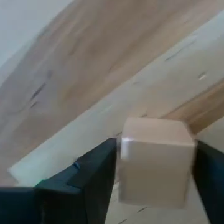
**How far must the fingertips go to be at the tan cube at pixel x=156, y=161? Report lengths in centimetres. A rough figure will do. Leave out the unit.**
3

